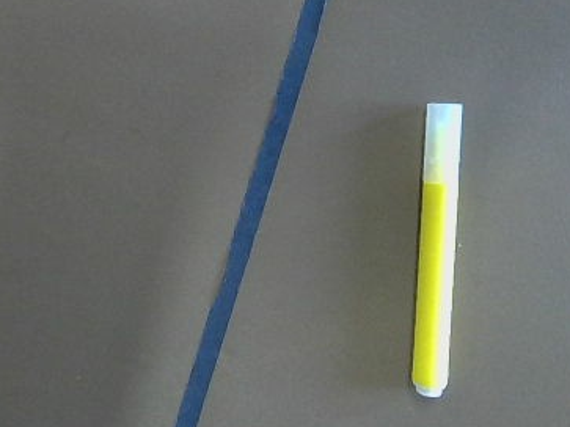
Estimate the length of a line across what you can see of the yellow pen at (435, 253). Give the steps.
Real size ≈ 13.3 cm
Endpoints: (429, 396), (443, 105)
Apparent size = √((443 - 429)² + (396 - 105)²) = 291 px
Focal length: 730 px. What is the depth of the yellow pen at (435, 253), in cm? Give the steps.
Depth = focal length × real size / apparent size = 730 × 13.3 / 291 = 33.4 cm
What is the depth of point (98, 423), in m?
0.344
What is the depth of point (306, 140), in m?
0.333
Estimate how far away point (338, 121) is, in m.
0.332
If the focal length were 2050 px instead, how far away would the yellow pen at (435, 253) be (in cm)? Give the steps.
Depth = focal length × real size / apparent size = 2050 × 13.3 / 291 = 93.7 cm
